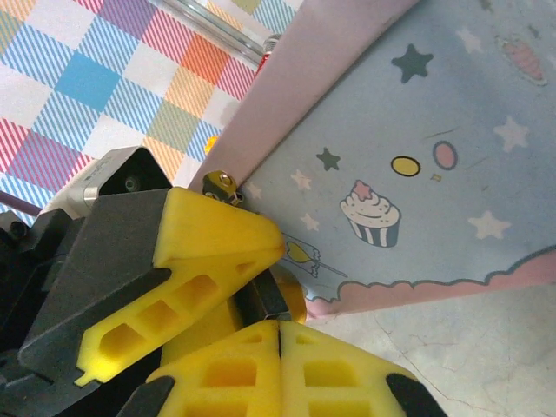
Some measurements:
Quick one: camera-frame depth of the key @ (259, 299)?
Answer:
~101 mm.
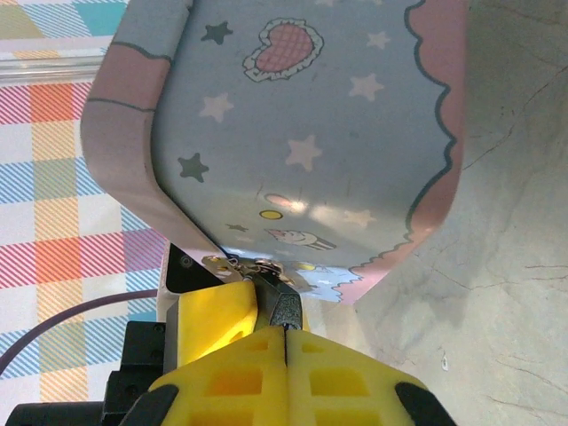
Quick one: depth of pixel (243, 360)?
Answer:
~73 mm.
